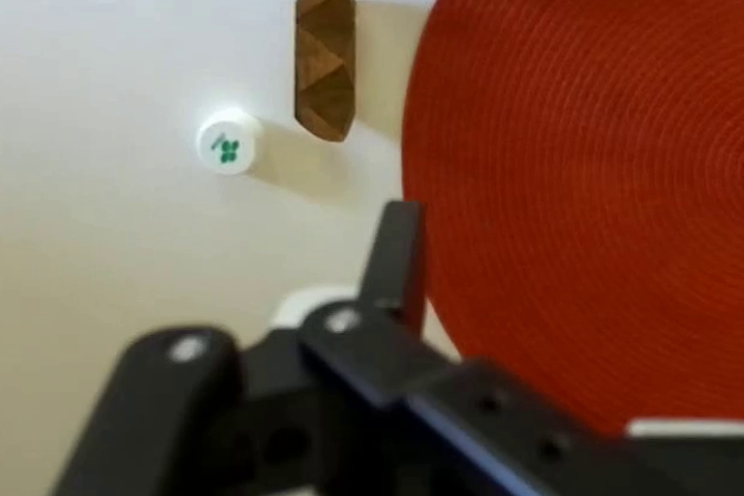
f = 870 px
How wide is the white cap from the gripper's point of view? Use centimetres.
3.0 cm

